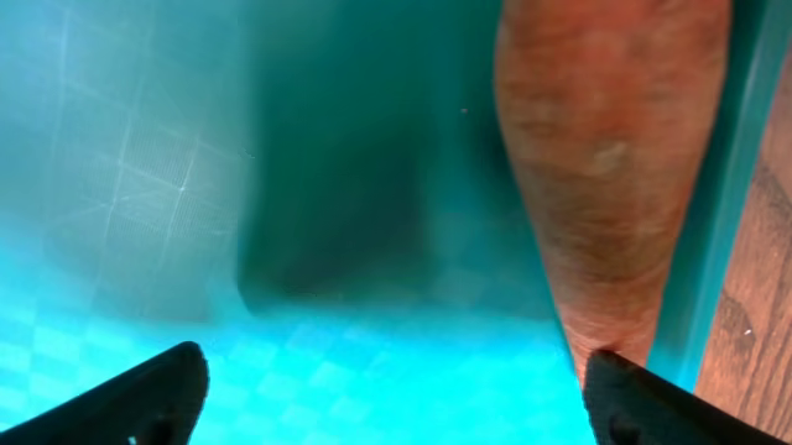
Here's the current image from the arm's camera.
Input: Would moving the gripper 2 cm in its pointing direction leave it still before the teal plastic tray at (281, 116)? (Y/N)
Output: N
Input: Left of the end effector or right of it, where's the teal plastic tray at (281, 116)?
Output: Left, judging by the image.
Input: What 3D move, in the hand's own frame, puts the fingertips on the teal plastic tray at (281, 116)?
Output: Go 2.2 cm left, 5.6 cm up and 0.9 cm forward.
